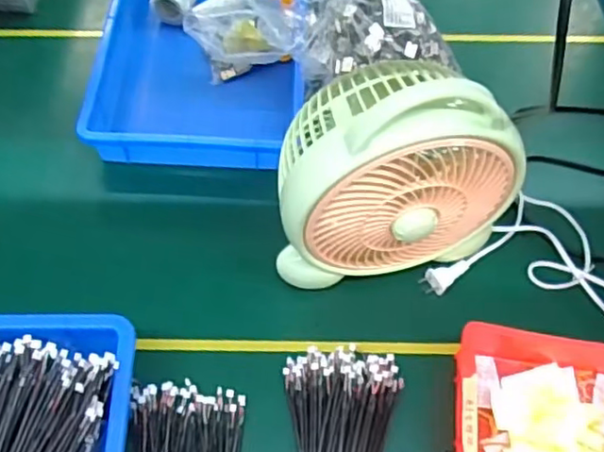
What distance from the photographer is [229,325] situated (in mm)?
784

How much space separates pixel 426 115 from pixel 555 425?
0.30 m

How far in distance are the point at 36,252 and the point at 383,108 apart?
1.543ft

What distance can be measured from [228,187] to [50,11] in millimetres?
381

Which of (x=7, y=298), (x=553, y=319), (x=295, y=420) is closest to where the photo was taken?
(x=295, y=420)

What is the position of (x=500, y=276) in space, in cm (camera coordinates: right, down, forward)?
(20.5, 5.1, 66.1)

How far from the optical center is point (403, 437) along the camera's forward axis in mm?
563

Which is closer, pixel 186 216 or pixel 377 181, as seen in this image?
pixel 377 181

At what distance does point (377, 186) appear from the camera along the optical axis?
49.7cm

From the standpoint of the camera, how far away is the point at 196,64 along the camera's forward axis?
2.576 ft

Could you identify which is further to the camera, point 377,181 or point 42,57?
point 42,57

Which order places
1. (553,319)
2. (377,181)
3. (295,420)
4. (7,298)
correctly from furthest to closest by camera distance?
(7,298) > (553,319) > (295,420) > (377,181)

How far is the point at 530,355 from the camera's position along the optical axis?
60.3cm

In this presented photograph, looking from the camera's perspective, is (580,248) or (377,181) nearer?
(377,181)

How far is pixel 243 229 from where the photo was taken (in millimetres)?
770

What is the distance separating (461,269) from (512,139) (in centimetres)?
18.5

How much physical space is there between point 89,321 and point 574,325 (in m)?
0.48

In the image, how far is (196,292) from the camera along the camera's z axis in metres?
0.77

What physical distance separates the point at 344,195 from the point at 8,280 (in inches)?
18.42

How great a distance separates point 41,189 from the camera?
69.5 centimetres

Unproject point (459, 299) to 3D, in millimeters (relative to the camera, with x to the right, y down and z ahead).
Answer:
(160, 75, 651)

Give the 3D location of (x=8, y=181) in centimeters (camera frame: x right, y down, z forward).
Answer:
(-33.9, -5.1, 69.6)

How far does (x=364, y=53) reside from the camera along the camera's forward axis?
689 mm
